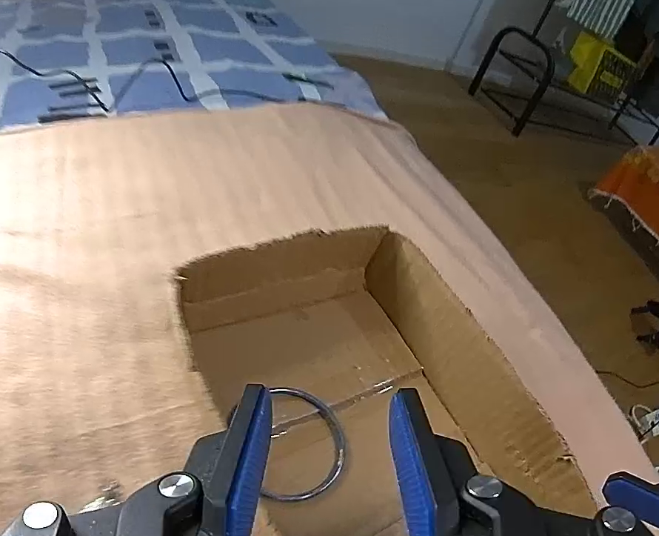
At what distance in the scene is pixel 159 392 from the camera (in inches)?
10.19

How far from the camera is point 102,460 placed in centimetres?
21.8

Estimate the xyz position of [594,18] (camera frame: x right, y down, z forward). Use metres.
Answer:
(1.144, -1.090, 1.513)

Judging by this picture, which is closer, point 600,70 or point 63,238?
point 63,238

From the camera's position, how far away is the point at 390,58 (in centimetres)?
179.3

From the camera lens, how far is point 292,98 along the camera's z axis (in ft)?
1.949

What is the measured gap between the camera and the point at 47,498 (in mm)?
191

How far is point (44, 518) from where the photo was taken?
0.061 m

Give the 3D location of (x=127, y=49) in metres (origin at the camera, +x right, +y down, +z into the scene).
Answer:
(-0.310, -0.341, 0.598)

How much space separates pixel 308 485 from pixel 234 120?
39.2 centimetres

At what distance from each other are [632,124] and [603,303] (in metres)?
2.203

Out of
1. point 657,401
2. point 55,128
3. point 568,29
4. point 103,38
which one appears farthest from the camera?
point 568,29

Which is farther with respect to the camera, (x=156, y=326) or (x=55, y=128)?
(x=55, y=128)

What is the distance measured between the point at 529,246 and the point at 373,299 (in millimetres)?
956

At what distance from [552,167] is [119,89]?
1605 mm

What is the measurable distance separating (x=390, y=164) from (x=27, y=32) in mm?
654

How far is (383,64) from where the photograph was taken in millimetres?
1770

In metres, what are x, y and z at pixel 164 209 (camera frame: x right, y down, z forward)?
(-0.139, -0.050, 0.365)

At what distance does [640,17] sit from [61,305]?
2440 millimetres

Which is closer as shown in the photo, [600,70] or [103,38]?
[103,38]

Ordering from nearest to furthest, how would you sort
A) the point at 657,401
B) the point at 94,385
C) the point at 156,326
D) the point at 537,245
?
the point at 94,385 < the point at 156,326 < the point at 657,401 < the point at 537,245

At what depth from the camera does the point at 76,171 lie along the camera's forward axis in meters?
0.363

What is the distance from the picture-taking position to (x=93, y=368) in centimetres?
25.4
